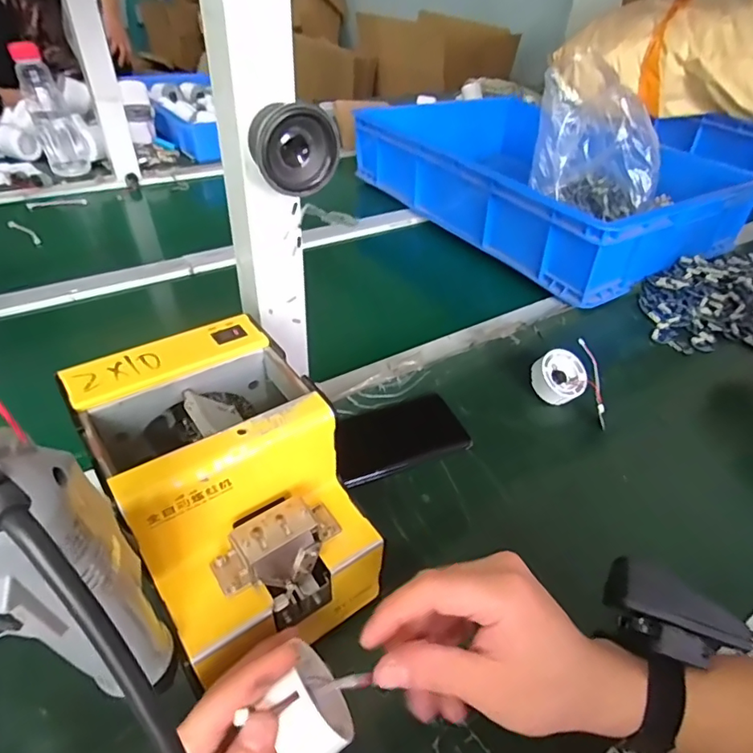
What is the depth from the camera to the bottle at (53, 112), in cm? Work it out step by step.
Edges: (23, 40), (81, 178)
Actual span across the line of sight ≈ 26.0 cm
Span in the image = √((81 - 23)² + (178 - 40)²) = 150 px
Focal length ≈ 510 px
Depth = focal length × actual span / span in the image = 510 × 26.0 / 150 = 88.4 cm
